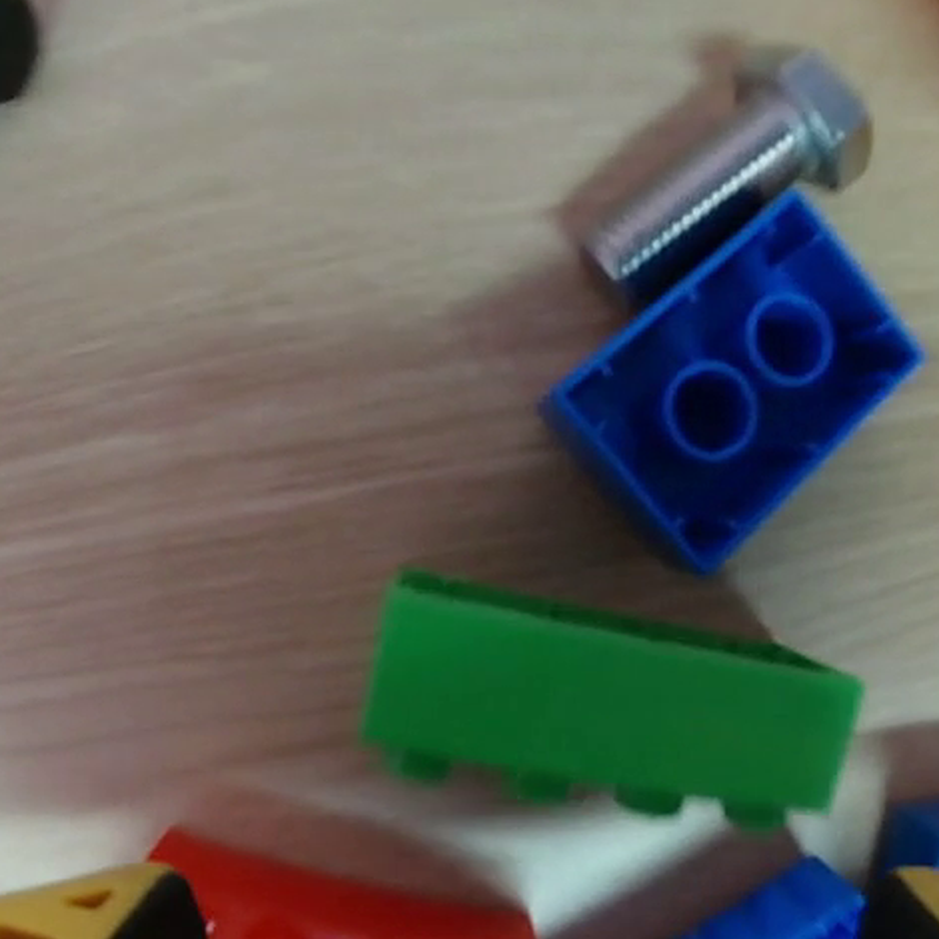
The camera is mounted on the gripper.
> Sweeping a vertical line from the image's left edge toward its right, would it reach the silver bolt seen at (x=804, y=126) before the curved green lego seen at (x=554, y=696)?
no
> Turning the camera which way, left or right, would succeed in moving the silver bolt seen at (x=804, y=126) toward the centre of the frame?
right
> Scanning this photo from bottom to top, which do you reach first, the blue brick seen at (x=748, y=374) or the curved green lego seen at (x=554, y=696)?
the curved green lego
> Approaching the blue brick seen at (x=748, y=374) to sweep it over to the curved green lego seen at (x=554, y=696): come at it from the left or right, in camera terms?
right
